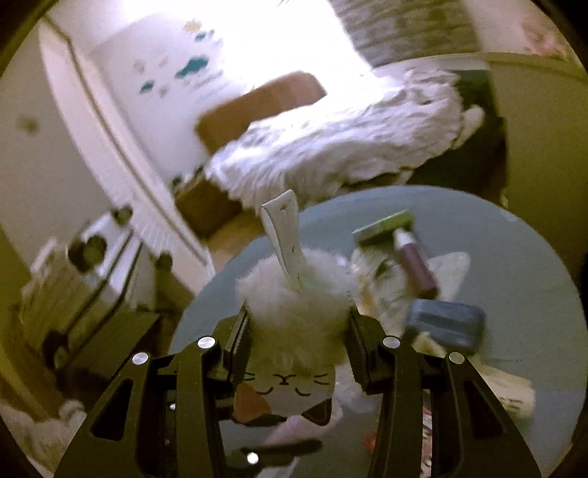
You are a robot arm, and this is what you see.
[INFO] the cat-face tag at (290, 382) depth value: 0.10 meters
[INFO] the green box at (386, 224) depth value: 0.27 meters
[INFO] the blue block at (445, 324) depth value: 0.16 meters
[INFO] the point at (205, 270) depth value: 1.57 meters
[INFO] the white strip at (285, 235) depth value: 0.10 meters
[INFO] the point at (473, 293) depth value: 0.18 meters
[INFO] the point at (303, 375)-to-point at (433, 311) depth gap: 0.07 meters
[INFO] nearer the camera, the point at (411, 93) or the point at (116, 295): The point at (116, 295)
